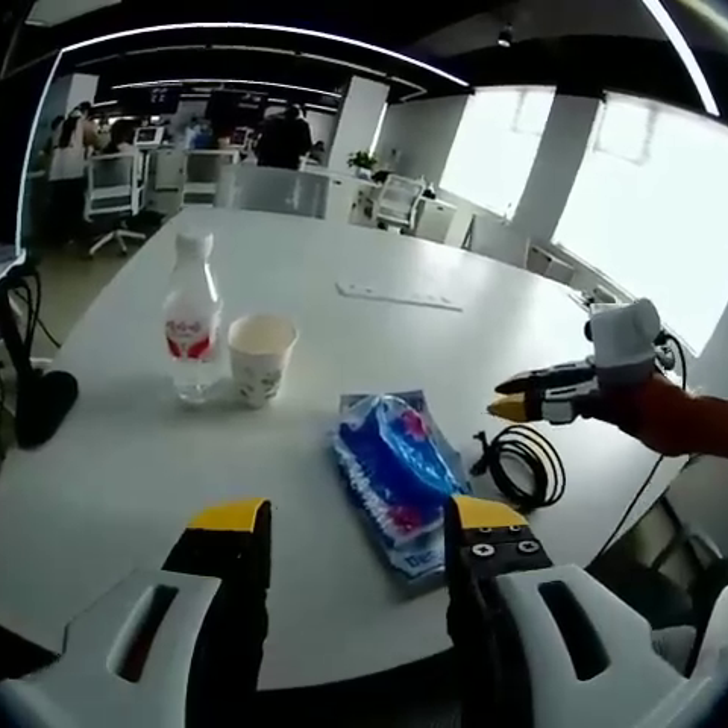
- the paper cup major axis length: 9.0 cm
